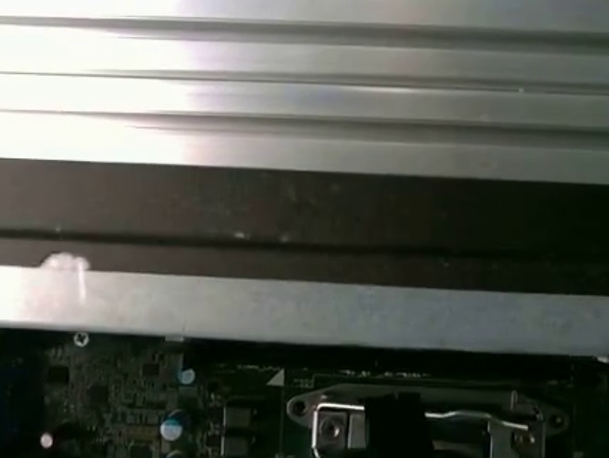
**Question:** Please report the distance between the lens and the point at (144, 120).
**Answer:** 24.4 centimeters.

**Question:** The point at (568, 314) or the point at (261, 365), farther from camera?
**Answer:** The point at (261, 365).

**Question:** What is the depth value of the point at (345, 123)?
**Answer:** 23.6 centimeters.

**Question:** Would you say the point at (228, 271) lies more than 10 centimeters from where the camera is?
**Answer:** No.

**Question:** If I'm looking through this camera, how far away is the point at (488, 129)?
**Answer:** 22.9 centimeters.

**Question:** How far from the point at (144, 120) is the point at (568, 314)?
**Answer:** 21.6 centimeters.

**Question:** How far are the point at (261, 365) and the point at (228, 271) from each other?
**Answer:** 15.8 centimeters.

